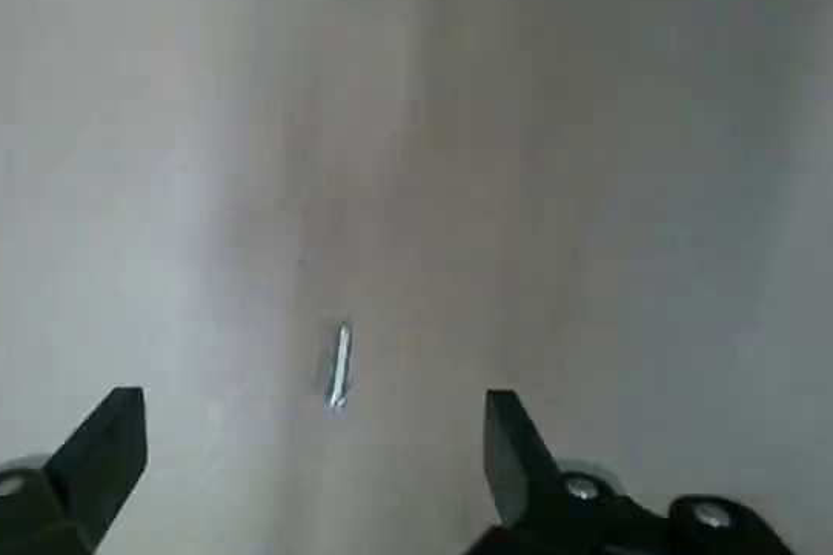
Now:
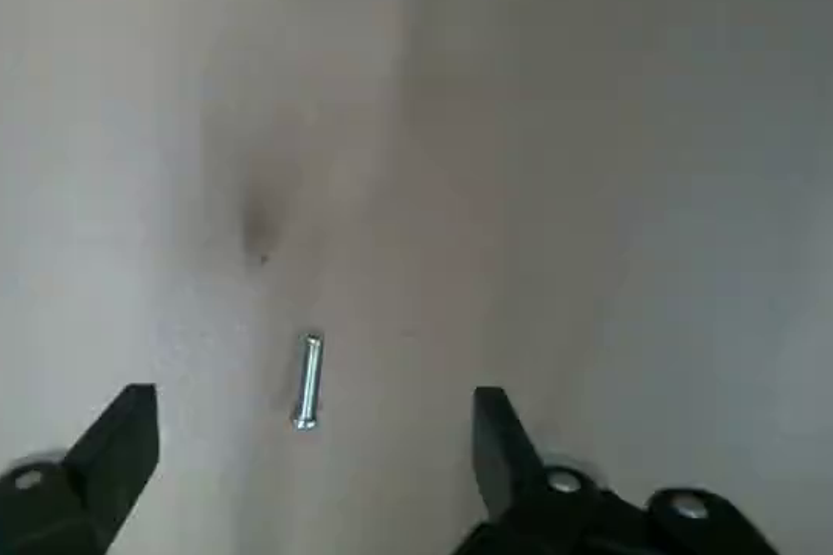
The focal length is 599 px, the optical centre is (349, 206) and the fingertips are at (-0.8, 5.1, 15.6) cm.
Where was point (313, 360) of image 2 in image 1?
[343, 346]
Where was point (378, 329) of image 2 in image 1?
[398, 319]
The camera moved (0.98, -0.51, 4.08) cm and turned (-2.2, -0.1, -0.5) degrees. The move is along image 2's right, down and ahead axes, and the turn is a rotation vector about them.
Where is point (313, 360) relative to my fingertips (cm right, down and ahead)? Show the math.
Same point in image 1: (343, 346)
Lens distortion: small
With the camera's turn undone = (343, 346) rotated by (2.2, 0.1, 0.5) degrees = (343, 322)
Shift in y = 322 - 360 = -38 px
Pixels from centre = 322 - 206 = 116 px
Depth = (focal length * move down - pixels from centre * move ahead) / shift = (599 * (-0.51) - 116 * 4.08) / (-38) = (-305.49 - 473.28) / (-38) = -778.77 / (-38) = 20.5 cm
Right of the camera = (x - centre x) * depth / focal length = (313 - 349) * 20.5 / 599 = -1.2 cm
Down from the camera = (y - centre y) * depth / focal length = (360 - 206) * 20.5 / 599 = 5.3 cm
From the fingertips = (right, down, depth) - fingertips = (-1.2, 5.3, 20.5) - (-0.8, 5.1, 15.6) = (-0.4, 0.2, 4.9) cm
Is that point where the fingertips would close? no
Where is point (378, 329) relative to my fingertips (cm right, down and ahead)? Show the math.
Same point in image 1: (398, 319)
Lens distortion: small
With the camera's turn undone = (398, 319) rotated by (2.2, 0.1, 0.5) degrees = (398, 296)
Shift in y = 296 - 329 = -33 px
Pixels from centre = 296 - 206 = 90 px
Depth = (focal length * move down - pixels from centre * move ahead) / shift = (599 * (-0.51) - 90 * 4.08) / (-33) = (-305.49 - 367.2) / (-33) = -672.69 / (-33) = 20.4 cm
Right of the camera = (x - centre x) * depth / focal length = (378 - 349) * 20.4 / 599 = 1.0 cm
Down from the camera = (y - centre y) * depth / focal length = (329 - 206) * 20.4 / 599 = 4.2 cm
From the fingertips = (right, down, depth) - fingertips = (1.0, 4.2, 20.4) - (-0.8, 5.1, 15.6) = (1.8, -0.9, 4.8) cm
Is that point where the fingertips would close? no
